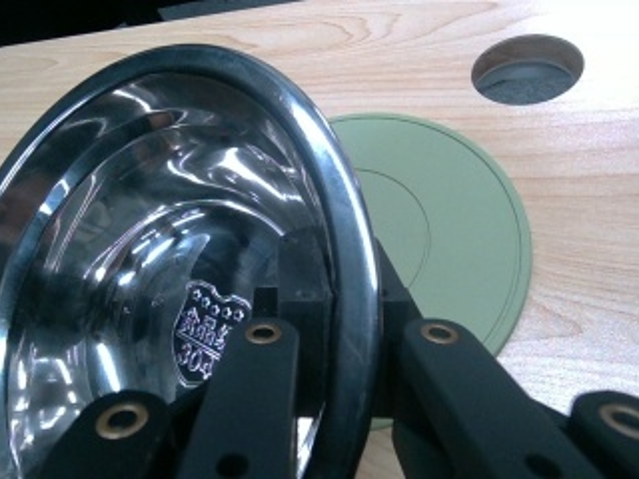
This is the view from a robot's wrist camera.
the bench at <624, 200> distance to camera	17.7cm.
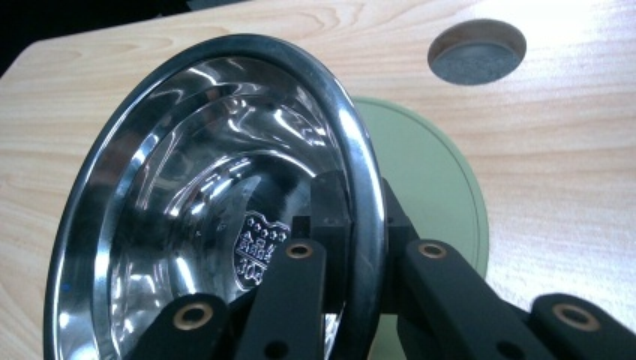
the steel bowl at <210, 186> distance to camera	17.0cm.
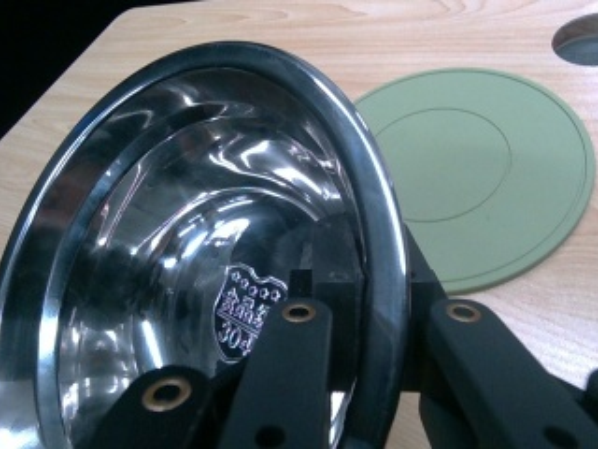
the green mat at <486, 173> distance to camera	21.2cm.
